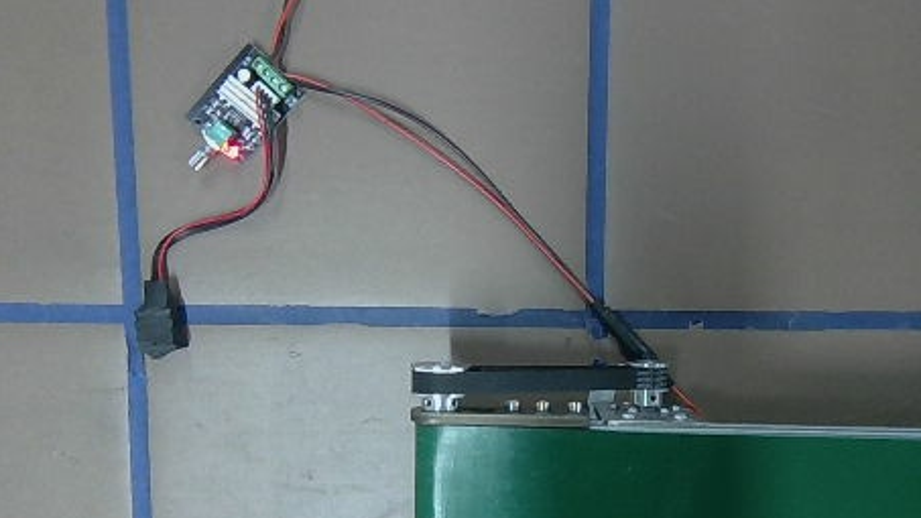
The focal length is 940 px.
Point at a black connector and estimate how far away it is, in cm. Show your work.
Pixel: (161, 319)
Endpoints: (161, 281), (161, 356)
Apparent size = 356 - 281 = 75 px
Actual size ~ 3.8 cm
Distance from the camera = focal length * actual size / apparent size = 940 * 3.8 / 75 = 47.6 cm
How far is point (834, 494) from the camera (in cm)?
43.5
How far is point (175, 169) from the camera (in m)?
0.476
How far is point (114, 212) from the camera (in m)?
0.478
